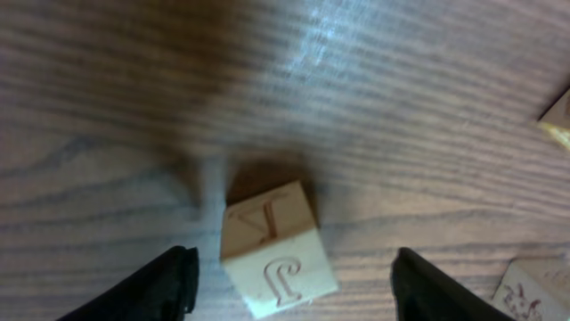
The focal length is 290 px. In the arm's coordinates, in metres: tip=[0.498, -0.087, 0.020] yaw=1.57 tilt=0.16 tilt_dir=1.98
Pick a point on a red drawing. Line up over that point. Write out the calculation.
Red drawing: at (283, 266)
Going straight down, the gripper lands at: (282, 263)
Gap right in the image ≈ 0.000 m
Gap up in the image ≈ 0.004 m
Image right, in the arm's axes = (cos(yaw), sin(yaw)) = (cos(1.57), sin(1.57)) = (0.001, 1.000)
Image up, in the arm's axes = (-sin(yaw), cos(yaw)) = (-1.000, 0.001)
Move = gap right * image right + gap up * image up = 0.000 * (0.001, 1.000) + 0.004 * (-1.000, 0.001) = (-0.004, 0.000) m
New position = tip + move = (0.498, -0.087) + (-0.004, 0.000) = (0.494, -0.087) m
Distance to move = sqrt((-0.004)^2 + 0.000^2) = 0.004 m
Lined up to begin with (within 0.02 m)? 0.004 < 0.02, so yes
